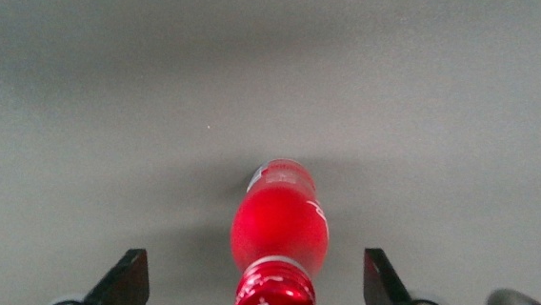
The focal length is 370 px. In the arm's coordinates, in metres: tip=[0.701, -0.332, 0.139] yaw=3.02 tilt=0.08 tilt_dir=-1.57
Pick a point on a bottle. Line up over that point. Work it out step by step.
Bottle: pixel (280, 226)
Spot straight below the gripper: (251, 255)
Offset right in the image ≈ 0.013 m
Offset up in the image ≈ 0.012 m
Image right, in the arm's axes = (cos(yaw), sin(yaw)) = (cos(3.02), sin(3.02)) = (-0.993, 0.121)
Image up, in the arm's axes = (-sin(yaw), cos(yaw)) = (-0.121, -0.993)
Move = offset right × image right + offset up × image up = 0.013 × (-0.993, 0.121) + 0.012 × (-0.121, -0.993) = (-0.014, -0.010) m
Goal = tip + move = (0.701, -0.332) + (-0.014, -0.010) = (0.687, -0.342) m
Length of the move = √((-0.014)² + (-0.010)²) = 0.017 m
Already lined up (within 0.02 m)? 0.017 < 0.02, so yes
